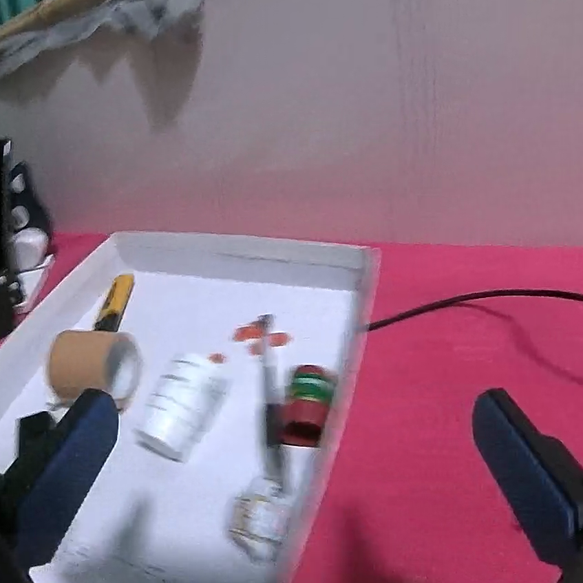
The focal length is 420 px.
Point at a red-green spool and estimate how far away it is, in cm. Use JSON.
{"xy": [310, 398], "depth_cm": 22.4}
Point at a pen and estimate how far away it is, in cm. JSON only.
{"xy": [270, 394], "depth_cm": 25.8}
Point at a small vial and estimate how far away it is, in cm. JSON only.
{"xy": [261, 518], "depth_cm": 17.8}
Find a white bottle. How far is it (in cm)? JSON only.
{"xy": [186, 405], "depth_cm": 22.5}
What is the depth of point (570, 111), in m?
0.283
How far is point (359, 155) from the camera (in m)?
0.354
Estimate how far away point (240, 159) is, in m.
0.380
